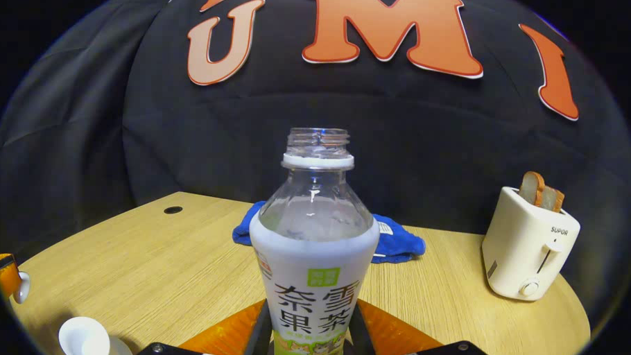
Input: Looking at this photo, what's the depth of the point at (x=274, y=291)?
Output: ~3.2 inches
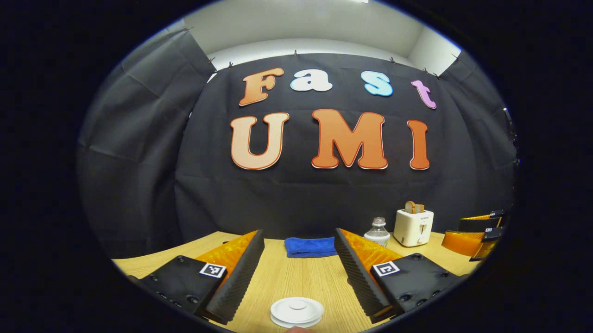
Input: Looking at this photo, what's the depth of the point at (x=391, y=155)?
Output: ~24.1 inches
